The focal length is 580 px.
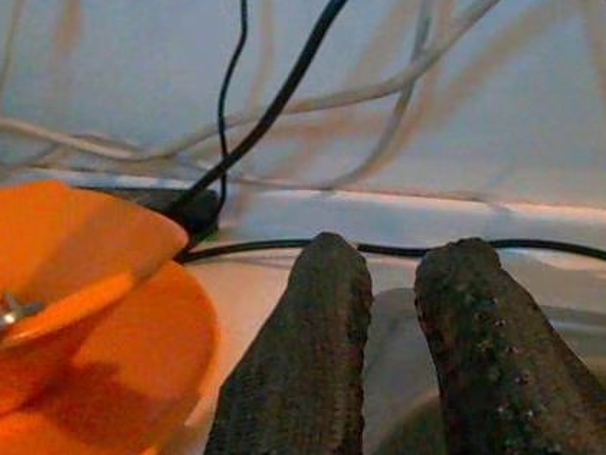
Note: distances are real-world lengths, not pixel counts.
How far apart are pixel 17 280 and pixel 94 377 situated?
88 millimetres

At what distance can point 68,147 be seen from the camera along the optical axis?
460 mm

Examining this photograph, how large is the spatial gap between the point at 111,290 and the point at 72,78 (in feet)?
0.992

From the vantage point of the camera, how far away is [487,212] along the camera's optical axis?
0.357 meters

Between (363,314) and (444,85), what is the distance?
284mm

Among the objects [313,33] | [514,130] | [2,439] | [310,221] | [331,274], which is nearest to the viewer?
[331,274]

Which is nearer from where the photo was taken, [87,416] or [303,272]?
[303,272]

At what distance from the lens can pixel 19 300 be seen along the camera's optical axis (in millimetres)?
301

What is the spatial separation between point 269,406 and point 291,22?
331 mm

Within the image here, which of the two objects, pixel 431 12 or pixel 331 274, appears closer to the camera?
pixel 331 274

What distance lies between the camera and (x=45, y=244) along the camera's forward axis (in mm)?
309

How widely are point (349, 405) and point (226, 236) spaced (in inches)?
13.85

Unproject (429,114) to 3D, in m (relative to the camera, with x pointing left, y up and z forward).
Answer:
(-0.079, 0.070, 0.353)

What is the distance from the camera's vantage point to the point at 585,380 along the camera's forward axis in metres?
0.064

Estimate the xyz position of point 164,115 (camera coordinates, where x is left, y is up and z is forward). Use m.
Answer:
(0.099, 0.081, 0.428)

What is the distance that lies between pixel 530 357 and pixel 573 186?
0.306m

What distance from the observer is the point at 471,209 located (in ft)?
1.183

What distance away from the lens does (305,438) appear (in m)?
0.059

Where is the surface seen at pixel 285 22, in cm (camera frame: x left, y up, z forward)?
(1.1, 12.8, 36.2)

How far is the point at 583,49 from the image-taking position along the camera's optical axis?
0.303 metres

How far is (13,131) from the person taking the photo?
0.486 meters

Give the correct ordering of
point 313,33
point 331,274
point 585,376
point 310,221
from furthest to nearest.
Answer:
point 310,221 → point 313,33 → point 331,274 → point 585,376

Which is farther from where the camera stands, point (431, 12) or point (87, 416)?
point (431, 12)
